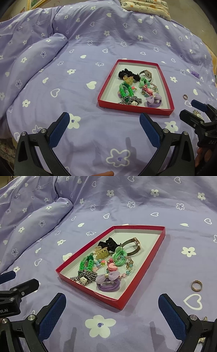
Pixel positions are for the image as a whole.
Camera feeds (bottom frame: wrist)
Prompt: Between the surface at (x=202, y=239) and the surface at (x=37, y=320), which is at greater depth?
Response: surface at (x=202, y=239)

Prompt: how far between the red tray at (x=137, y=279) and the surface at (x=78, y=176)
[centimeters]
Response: 75.4

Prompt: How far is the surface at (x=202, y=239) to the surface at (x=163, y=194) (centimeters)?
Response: 31.6

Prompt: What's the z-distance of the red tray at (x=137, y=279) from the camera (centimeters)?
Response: 19.1

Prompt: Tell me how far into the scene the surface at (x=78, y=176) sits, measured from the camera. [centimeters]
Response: 55.8

